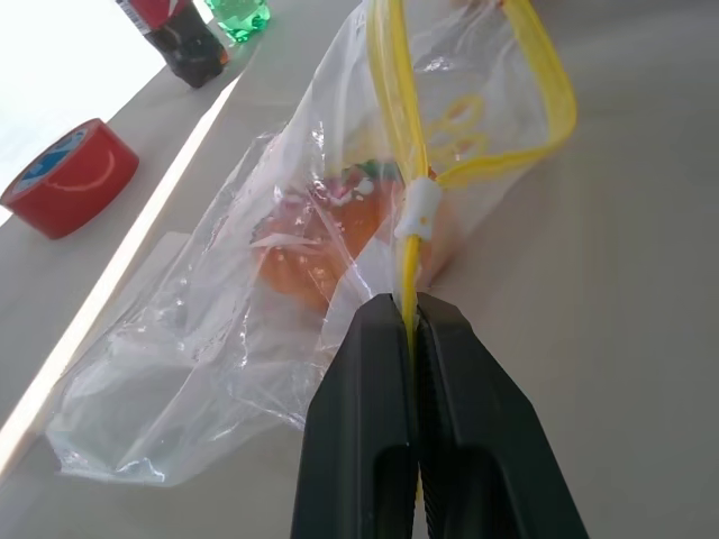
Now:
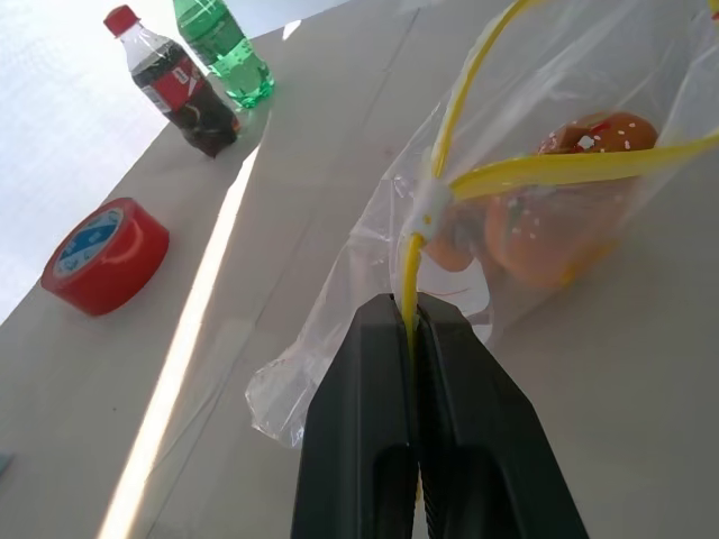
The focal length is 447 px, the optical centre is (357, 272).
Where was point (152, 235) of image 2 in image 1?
[117, 156]
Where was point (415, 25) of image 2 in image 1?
out of view
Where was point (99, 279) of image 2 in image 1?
[56, 196]
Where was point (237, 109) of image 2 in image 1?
[230, 44]
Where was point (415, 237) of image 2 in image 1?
moved
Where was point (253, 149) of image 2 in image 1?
[235, 79]
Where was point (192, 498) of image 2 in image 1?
[87, 407]
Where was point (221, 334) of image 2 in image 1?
[159, 248]
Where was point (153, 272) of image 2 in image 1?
[115, 195]
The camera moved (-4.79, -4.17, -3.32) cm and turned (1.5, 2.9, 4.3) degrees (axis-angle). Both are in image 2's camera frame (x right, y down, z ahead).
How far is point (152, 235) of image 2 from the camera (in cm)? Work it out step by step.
Match in image 1: (117, 156)
Lens distortion: small
Corrected for the turn = (117, 156) rotated by (-1.5, -2.9, -4.3) degrees = (81, 185)
Parallax in x = 81 − 152 = -71 px
Pixels from centre = 81 − 357 = -276 px
Depth = (focal length × move right − pixels from centre × move ahead) ÷ parallax = (447 × (-4.79) − (-276) × (-3.32)) ÷ (-71) = (-2141.13 − 916.32) ÷ (-71) = -3057.45 ÷ (-71) = 43.1 cm
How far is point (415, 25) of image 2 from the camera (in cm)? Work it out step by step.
Match in image 1: out of view, so can't triangulate
Depth by eye ≈ 46.5 cm
